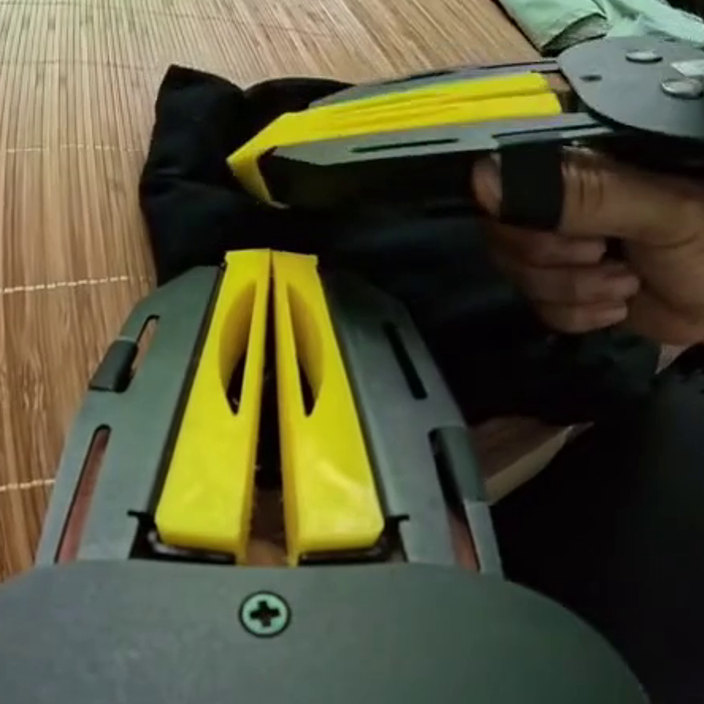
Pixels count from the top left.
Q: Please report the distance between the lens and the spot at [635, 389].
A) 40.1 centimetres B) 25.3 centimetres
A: B
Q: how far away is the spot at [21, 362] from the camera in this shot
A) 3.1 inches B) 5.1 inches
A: B
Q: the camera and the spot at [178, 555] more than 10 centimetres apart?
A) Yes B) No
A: B
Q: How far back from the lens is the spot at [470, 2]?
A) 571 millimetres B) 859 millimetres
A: A
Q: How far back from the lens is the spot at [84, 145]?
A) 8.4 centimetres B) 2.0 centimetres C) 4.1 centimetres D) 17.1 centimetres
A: D
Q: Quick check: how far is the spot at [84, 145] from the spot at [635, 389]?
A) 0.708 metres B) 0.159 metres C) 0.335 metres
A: C
